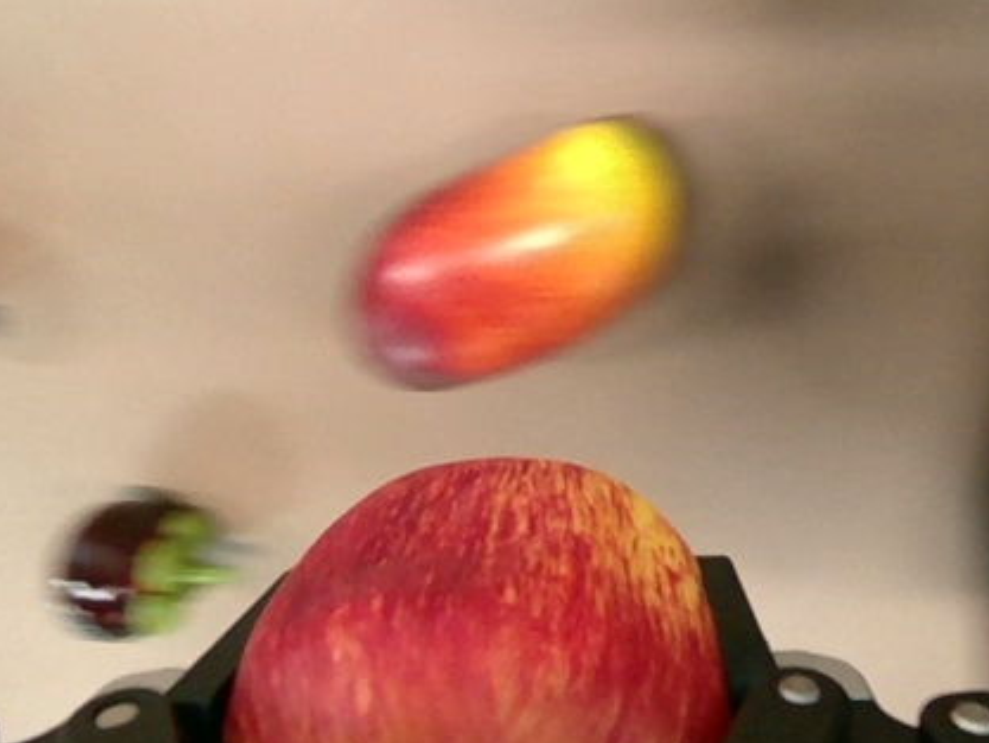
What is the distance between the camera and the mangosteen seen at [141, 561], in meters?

0.399 m

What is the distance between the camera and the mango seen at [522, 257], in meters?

0.274 m

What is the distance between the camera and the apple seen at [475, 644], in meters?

0.100 m

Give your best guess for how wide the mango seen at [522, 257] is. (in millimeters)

62 mm

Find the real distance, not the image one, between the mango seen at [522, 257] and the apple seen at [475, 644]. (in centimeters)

17.9 cm

